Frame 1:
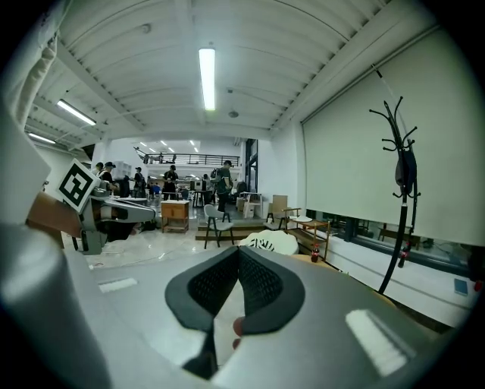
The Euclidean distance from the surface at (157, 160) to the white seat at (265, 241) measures 623cm.
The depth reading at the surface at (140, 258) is 126cm.
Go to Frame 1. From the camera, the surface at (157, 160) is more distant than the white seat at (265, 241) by 373cm.
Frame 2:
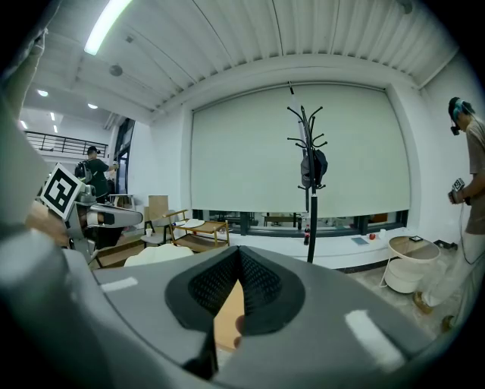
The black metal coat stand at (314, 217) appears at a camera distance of 79cm.
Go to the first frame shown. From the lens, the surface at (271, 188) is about 322cm away.
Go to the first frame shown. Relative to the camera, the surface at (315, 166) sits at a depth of 183cm.
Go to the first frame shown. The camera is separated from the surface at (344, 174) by 126cm.
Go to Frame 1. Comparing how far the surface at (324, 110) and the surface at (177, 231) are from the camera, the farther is the surface at (177, 231).
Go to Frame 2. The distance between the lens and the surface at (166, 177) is 181cm.
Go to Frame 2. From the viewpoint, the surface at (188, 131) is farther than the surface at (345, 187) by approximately 74cm.
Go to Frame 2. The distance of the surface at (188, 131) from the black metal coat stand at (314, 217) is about 218cm.
